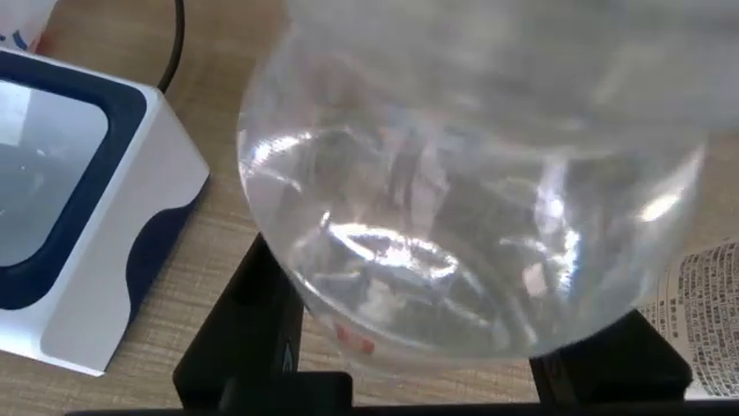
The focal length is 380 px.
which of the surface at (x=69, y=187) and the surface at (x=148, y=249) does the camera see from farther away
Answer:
the surface at (x=148, y=249)
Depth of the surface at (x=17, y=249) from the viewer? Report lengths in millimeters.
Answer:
about 123 mm
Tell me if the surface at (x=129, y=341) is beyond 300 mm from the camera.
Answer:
no
